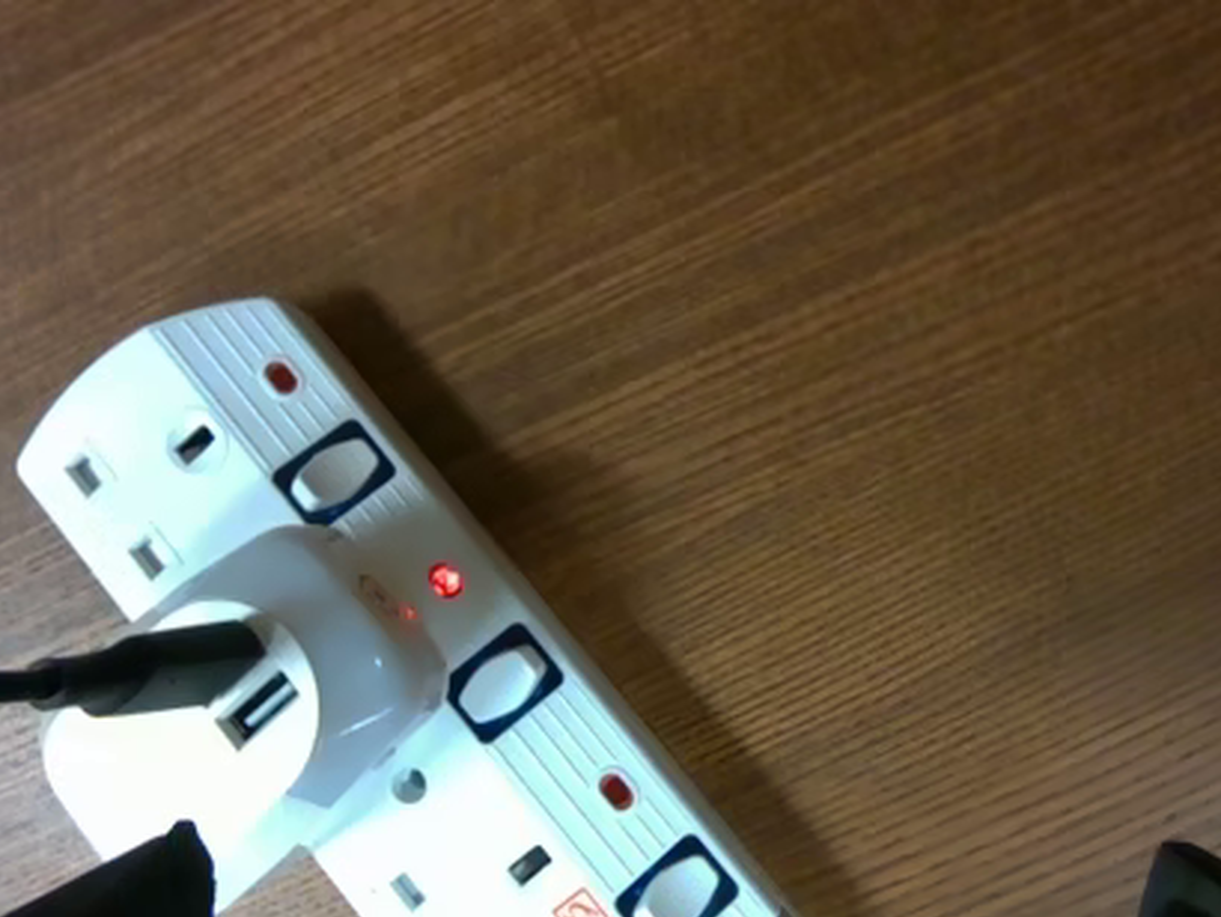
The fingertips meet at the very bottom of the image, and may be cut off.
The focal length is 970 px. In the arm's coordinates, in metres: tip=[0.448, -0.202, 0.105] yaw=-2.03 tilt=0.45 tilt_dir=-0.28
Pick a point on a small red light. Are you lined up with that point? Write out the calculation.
Small red light: at (614, 787)
Going straight down, the gripper lands at: (722, 699)
Gap right in the picture ≈ -0.021 m
Gap up in the picture ≈ -0.015 m
Picture right, in the arm's axes = (cos(yaw), sin(yaw)) = (cos(-2.03), sin(-2.03)) = (-0.443, -0.896)
Picture up, in the arm's axes = (-sin(yaw), cos(yaw)) = (0.896, -0.443)
Move = gap right × picture right + gap up × picture up = -0.021 × (-0.443, -0.896) + (-0.015) × (0.896, -0.443) = (-0.004, 0.025) m
Target = tip + move = (0.448, -0.202) + (-0.004, 0.025) = (0.444, -0.177) m
Distance to move = √((-0.004)² + 0.025²) = 0.025 m
Lined up (within 0.02 m)? 0.025 ≥ 0.02, so no
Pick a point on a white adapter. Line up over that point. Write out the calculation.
White adapter: at (424, 748)
Going straight down, the gripper lands at: (722, 699)
Gap right in the picture ≈ -0.058 m
Gap up in the picture ≈ -0.007 m
Picture right, in the arm's axes = (cos(yaw), sin(yaw)) = (cos(-2.03), sin(-2.03)) = (-0.443, -0.896)
Picture up, in the arm's axes = (-sin(yaw), cos(yaw)) = (0.896, -0.443)
Move = gap right × picture right + gap up × picture up = -0.058 × (-0.443, -0.896) + (-0.007) × (0.896, -0.443) = (0.019, 0.055) m
Target = tip + move = (0.448, -0.202) + (0.019, 0.055) = (0.467, -0.147) m
Distance to move = √(0.019² + 0.055²) = 0.058 m
Lined up already (within 0.02 m)? 0.058 ≥ 0.02, so no
